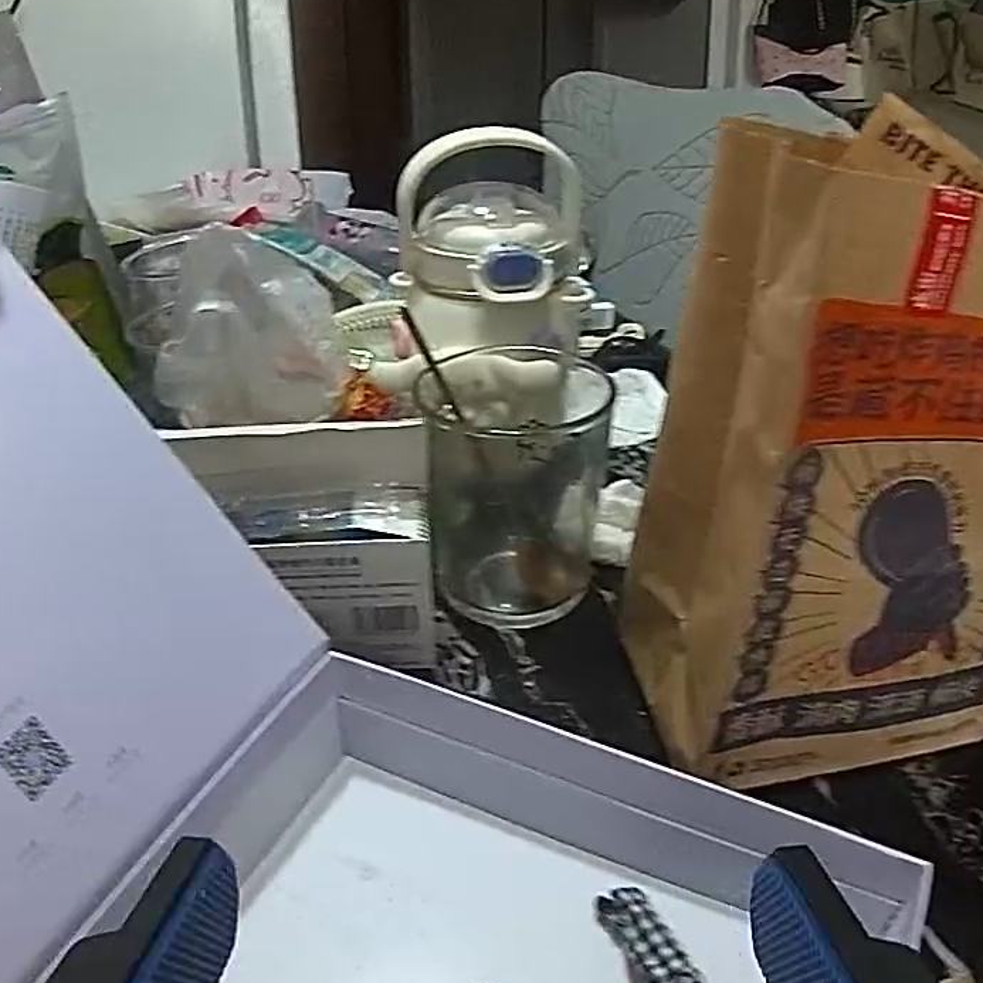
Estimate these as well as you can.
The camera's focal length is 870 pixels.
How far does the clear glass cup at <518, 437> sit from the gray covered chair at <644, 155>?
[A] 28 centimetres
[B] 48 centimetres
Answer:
[B] 48 centimetres
